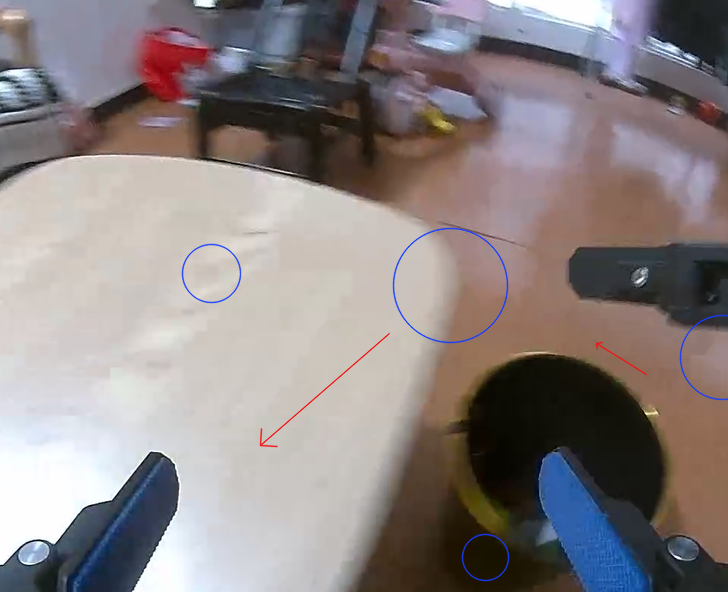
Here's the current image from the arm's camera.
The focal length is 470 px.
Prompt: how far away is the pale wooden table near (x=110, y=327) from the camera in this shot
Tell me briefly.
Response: 10.1 inches, roughly.

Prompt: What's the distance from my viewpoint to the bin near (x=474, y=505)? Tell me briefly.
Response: Somewhere near 14.4 inches.

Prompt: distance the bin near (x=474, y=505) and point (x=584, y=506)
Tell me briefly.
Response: Approximately 12.3 inches.

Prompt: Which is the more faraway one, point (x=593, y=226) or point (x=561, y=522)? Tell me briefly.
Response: Farther: point (x=593, y=226)

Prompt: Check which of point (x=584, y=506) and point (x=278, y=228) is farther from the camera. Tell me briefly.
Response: Farther: point (x=278, y=228)

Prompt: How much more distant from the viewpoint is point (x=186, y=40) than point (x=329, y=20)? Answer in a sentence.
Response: Point (x=186, y=40) is 27.6 inches farther back.

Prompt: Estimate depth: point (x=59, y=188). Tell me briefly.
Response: Looks like 15.5 inches.

